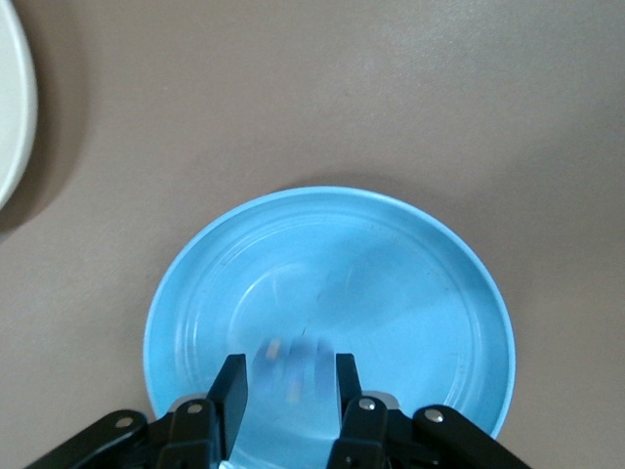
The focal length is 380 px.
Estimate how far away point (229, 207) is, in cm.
21.7
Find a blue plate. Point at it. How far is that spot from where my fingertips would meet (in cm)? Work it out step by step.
Where the fingertips would meet: at (289, 373), depth ≈ 16.4 cm
Blue plate: at (307, 274), depth ≈ 21.6 cm
Forward = object depth - fingertip depth = 21.6 - 16.4 = 5.2 cm
Right of the fingertips ≈ 0.7 cm
Down from the fingertips ≈ -3.8 cm
Total distance = √(forward² + right² + down²) = √(5.2² + 0.7² + (-3.8)²) = 6.5 cm
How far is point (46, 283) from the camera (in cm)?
23.1
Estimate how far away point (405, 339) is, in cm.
21.7
